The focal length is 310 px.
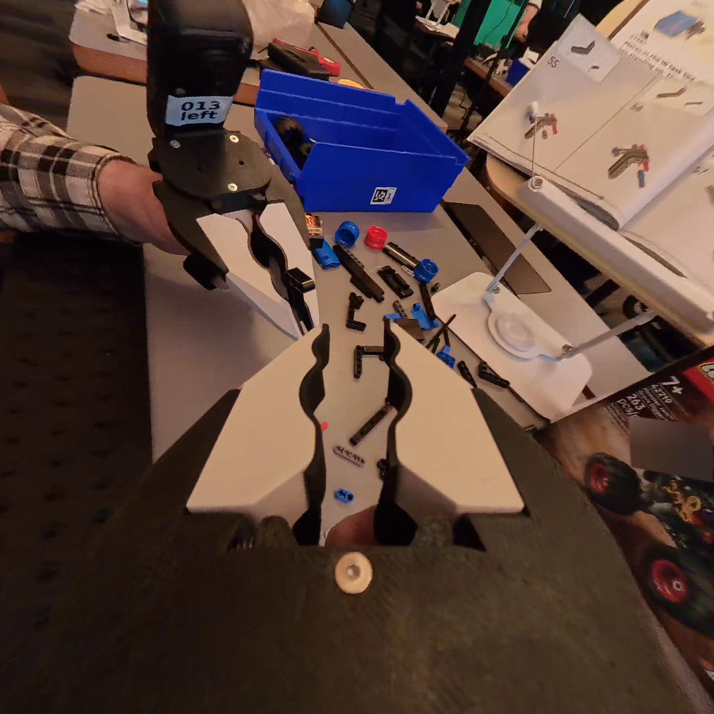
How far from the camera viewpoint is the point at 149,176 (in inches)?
9.49

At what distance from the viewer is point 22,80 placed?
1.668 m

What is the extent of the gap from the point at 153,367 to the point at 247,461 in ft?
0.847

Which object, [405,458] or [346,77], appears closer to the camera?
[405,458]

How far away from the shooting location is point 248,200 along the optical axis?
22.4cm

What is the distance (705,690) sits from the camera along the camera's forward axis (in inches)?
10.16

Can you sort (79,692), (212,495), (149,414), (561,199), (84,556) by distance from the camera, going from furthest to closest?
(561,199), (149,414), (84,556), (212,495), (79,692)

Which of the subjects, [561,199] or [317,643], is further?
[561,199]

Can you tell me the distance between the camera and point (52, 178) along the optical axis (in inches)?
9.89

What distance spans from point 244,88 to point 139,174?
0.490 m

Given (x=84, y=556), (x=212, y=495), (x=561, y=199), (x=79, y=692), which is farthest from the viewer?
(x=561, y=199)

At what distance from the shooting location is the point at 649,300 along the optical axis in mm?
289

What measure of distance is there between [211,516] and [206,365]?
0.846 ft

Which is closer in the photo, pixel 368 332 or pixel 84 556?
pixel 84 556

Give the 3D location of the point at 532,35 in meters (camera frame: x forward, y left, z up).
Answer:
(2.008, -1.126, 2.057)

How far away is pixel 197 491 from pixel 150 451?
0.212 meters

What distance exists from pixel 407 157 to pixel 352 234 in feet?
0.458

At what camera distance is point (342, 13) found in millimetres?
1088

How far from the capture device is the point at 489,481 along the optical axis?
0.223 feet

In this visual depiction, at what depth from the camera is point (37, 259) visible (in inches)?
11.08

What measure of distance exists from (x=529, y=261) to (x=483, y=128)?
0.323m

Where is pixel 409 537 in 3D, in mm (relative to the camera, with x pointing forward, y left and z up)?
(243, -40, -141)

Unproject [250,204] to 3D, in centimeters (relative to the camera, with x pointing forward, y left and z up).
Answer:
(22.8, 7.7, 11.0)
